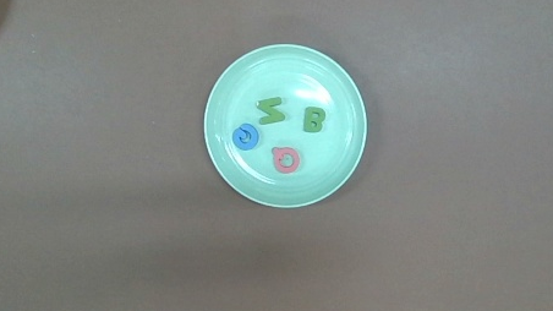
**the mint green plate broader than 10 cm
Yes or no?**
yes

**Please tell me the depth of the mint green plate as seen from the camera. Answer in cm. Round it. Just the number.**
57

